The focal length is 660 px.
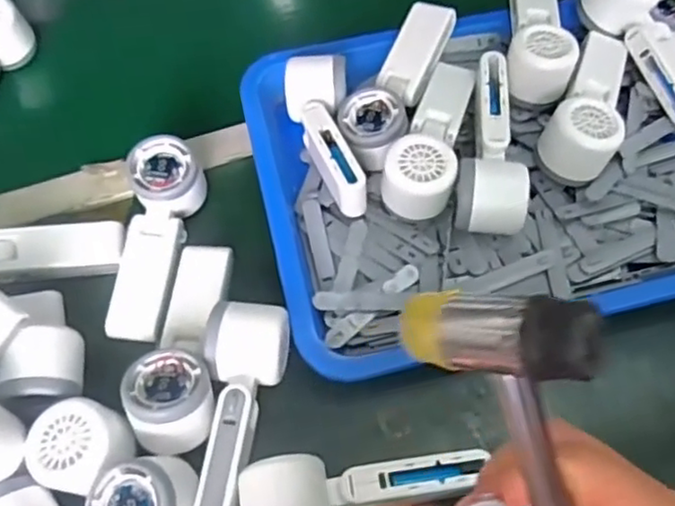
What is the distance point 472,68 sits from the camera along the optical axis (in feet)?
1.99

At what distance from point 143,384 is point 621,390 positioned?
34.4 centimetres

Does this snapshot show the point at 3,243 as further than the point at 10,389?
Yes

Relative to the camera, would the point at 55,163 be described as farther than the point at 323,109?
Yes

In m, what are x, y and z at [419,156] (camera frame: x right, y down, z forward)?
(0.065, -0.076, 0.516)

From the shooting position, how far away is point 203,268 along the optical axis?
535 millimetres

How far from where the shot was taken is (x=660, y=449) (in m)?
0.47

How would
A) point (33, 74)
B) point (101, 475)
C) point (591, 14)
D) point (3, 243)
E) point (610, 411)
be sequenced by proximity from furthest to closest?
point (33, 74) → point (591, 14) → point (3, 243) → point (610, 411) → point (101, 475)

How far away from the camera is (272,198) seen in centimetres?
54.1

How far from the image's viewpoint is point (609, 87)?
0.57m

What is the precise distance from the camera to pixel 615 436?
1.544ft

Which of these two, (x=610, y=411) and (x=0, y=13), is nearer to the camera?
(x=610, y=411)

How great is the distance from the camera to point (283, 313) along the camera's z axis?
1.602 ft

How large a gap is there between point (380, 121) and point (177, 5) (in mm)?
640

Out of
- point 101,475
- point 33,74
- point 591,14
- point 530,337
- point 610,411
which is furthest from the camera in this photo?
point 33,74

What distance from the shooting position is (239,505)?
0.43 meters

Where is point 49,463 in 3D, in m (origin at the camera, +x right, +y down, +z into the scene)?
(-0.185, 0.135, 0.431)

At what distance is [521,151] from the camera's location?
582mm

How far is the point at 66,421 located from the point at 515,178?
0.37 metres

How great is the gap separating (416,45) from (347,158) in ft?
0.47

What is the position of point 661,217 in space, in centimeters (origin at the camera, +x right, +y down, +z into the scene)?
(26.9, -3.0, 54.1)

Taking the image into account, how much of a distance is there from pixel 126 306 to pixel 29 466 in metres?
0.14

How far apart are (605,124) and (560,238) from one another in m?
0.10
